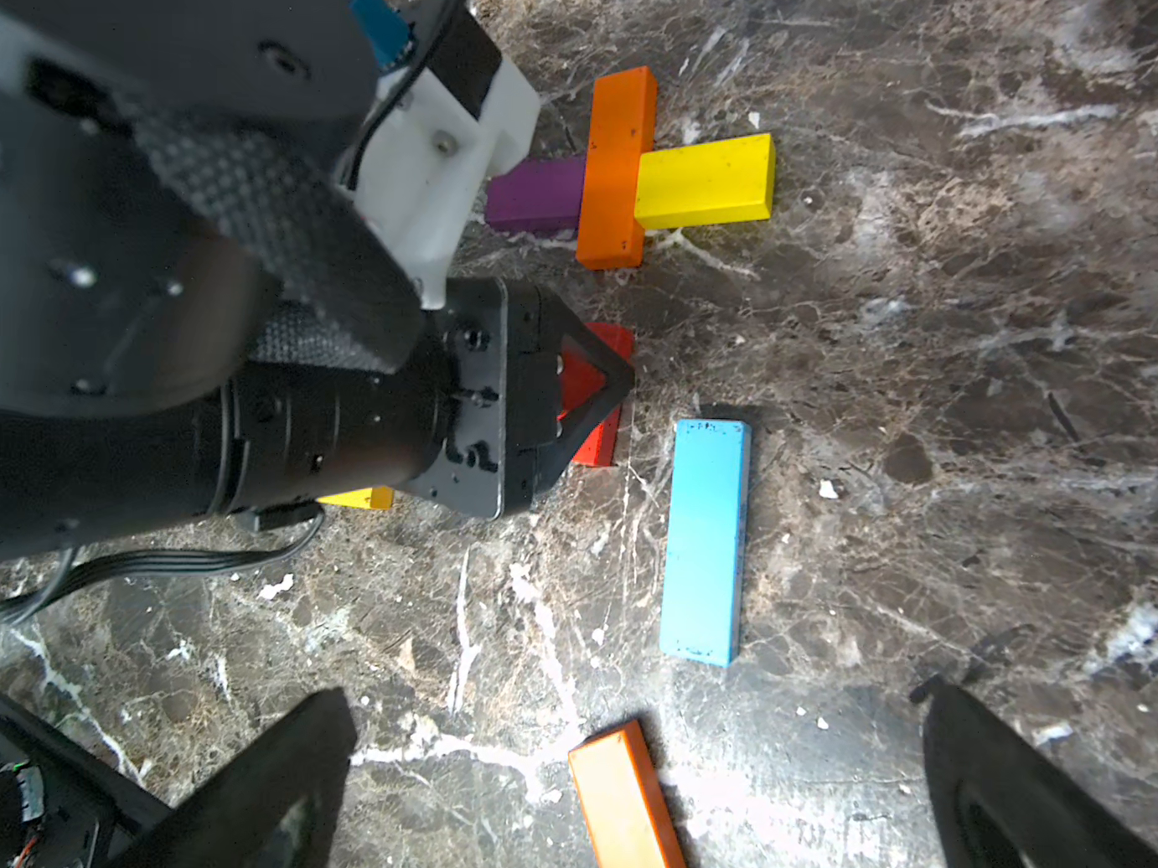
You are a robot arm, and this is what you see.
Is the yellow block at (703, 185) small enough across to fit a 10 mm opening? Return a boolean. false
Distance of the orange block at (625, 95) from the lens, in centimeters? The depth is 27.2 cm.
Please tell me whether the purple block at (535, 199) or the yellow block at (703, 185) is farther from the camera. My answer is the purple block.
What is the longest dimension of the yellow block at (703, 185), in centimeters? Looks like 6.1 cm.
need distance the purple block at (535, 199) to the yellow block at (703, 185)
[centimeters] Somewhere around 9.0 cm.
